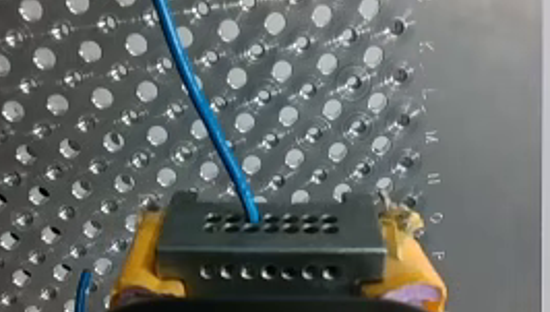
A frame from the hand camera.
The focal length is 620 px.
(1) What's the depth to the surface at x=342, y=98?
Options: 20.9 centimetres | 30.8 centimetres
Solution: 30.8 centimetres
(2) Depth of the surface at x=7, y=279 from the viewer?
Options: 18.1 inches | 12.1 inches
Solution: 12.1 inches
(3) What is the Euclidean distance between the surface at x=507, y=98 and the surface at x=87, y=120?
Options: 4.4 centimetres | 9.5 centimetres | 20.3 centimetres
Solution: 20.3 centimetres
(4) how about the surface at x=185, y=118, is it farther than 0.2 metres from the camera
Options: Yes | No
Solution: Yes
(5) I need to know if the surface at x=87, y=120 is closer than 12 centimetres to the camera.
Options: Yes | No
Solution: No
